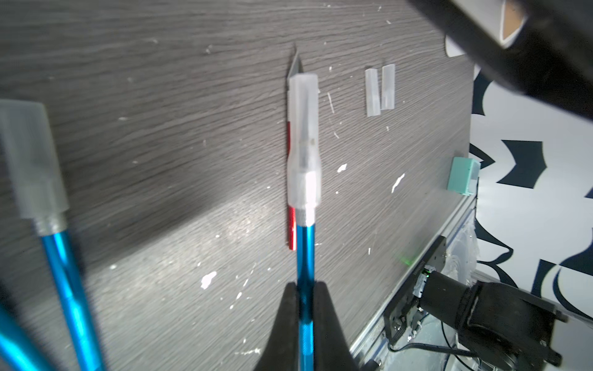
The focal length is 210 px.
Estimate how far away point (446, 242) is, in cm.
40.6
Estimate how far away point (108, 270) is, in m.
0.101
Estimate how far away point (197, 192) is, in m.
0.121
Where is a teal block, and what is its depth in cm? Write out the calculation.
Pixel: (466, 166)
Edge pixels: (461, 194), (467, 158)
Span in the image = sqrt((467 - 461)^2 + (194 - 158)^2) = 36 px
Physical span: about 6.2 cm
Depth = focal length * physical span / span in the image = 210 * 6.2 / 36 = 36.2 cm
